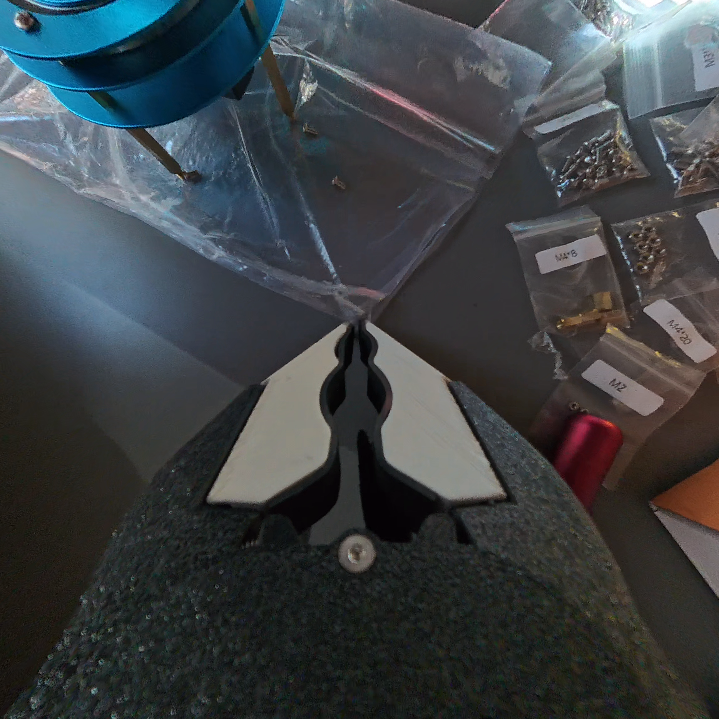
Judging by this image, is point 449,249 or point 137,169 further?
point 137,169

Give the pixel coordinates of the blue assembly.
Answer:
(131, 45)

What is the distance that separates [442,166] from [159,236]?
16.0cm

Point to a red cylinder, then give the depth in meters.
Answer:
(586,450), 0.124 meters

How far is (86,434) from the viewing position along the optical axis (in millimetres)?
172

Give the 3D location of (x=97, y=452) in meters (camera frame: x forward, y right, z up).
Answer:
(0.170, -0.143, -0.051)

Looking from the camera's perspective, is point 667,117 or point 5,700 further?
point 5,700

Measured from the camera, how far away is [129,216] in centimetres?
18.0

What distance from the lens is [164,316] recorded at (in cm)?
17.1

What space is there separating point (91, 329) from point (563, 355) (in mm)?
249

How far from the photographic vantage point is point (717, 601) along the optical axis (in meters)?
0.125

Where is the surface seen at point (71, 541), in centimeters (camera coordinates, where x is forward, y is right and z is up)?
(16.7, -15.3, -9.7)

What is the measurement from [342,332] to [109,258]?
15.7 cm

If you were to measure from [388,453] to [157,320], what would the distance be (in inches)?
6.30

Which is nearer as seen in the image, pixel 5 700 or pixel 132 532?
pixel 132 532

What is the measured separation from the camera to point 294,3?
0.177 metres

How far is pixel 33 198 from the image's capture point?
7.50 inches

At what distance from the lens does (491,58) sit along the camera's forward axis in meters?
0.157

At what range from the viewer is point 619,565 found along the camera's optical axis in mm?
133
